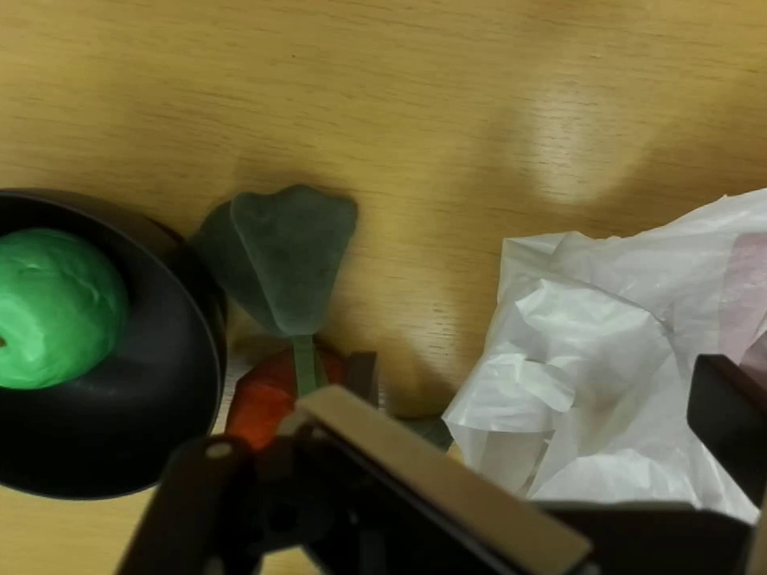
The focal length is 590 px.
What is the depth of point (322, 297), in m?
0.307
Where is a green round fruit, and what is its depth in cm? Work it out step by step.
Location: (34, 300)
Edges: (7, 235), (56, 383)
Apparent size = √((56 - 7)² + (383 - 235)²) = 156 px
Real size ≈ 7.5 cm
Depth = focal length · real size / apparent size = 590 · 7.5 / 156 = 28.4 cm
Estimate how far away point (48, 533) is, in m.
0.428
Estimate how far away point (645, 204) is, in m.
0.320
